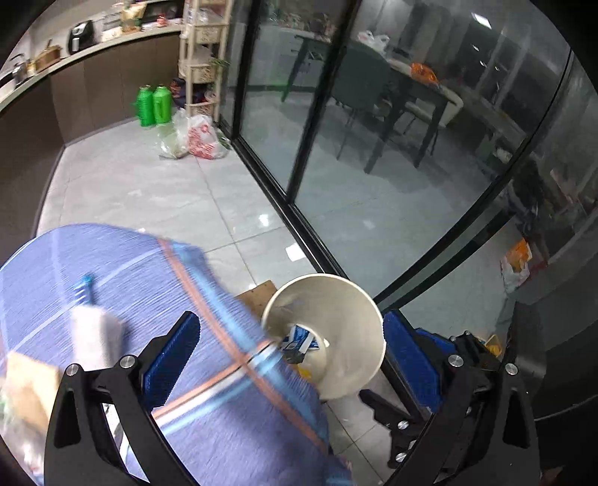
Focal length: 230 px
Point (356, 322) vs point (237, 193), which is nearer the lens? point (356, 322)
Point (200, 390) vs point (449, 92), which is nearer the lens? point (200, 390)
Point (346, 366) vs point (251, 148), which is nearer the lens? point (346, 366)
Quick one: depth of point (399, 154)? 505 mm
